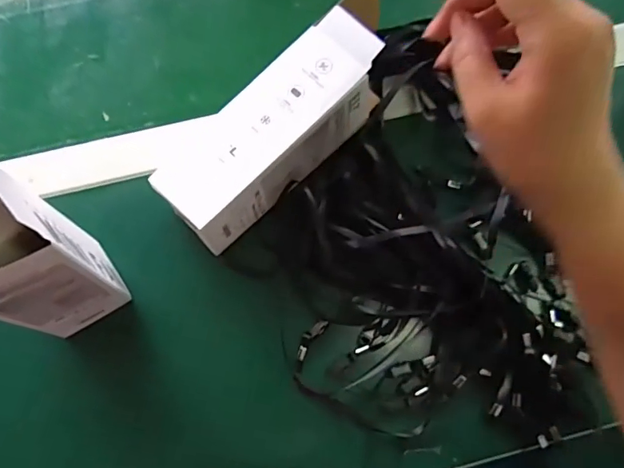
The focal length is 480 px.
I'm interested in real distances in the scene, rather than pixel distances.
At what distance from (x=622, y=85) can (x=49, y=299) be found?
515mm

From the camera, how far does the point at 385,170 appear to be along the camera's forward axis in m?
0.426

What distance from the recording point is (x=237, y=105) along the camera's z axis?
36.7 centimetres

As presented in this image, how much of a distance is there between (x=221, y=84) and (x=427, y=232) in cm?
22.8

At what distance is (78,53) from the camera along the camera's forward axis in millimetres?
432

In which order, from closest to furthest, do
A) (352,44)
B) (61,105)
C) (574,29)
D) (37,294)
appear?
(574,29)
(37,294)
(352,44)
(61,105)

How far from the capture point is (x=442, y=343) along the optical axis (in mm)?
388

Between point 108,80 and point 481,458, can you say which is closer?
point 481,458

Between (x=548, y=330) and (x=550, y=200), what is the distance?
0.177 metres

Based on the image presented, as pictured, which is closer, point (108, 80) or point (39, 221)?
point (39, 221)

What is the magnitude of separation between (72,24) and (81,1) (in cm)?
2.9

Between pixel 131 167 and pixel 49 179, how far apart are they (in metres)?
0.076

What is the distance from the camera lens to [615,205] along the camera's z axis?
269mm

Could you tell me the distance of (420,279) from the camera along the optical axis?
39.1cm

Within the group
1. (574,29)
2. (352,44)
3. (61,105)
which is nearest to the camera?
(574,29)

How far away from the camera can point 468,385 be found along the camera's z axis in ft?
1.274

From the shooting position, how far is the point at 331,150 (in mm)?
418

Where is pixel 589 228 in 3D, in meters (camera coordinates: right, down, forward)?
(0.149, -0.002, 0.275)

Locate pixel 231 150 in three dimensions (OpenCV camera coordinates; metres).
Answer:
(-0.060, -0.061, 0.355)

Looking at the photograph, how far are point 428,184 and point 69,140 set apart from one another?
318mm

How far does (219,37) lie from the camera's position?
454mm

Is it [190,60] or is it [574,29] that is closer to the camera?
[574,29]

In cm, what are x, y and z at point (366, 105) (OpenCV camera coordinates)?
(4.6, -11.0, 42.8)
